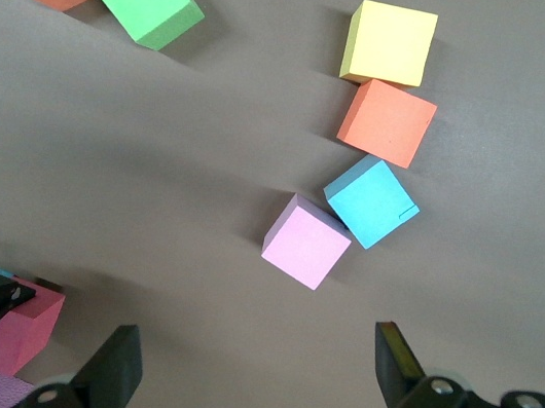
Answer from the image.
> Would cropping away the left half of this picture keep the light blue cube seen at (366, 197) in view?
yes
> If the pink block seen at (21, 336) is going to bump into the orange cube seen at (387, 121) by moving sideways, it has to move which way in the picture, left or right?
right
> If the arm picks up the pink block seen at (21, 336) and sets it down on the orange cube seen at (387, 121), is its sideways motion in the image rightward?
yes
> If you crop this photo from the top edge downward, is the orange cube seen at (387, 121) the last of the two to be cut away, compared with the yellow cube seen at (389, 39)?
yes
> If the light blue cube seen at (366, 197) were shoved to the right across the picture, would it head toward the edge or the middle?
the edge
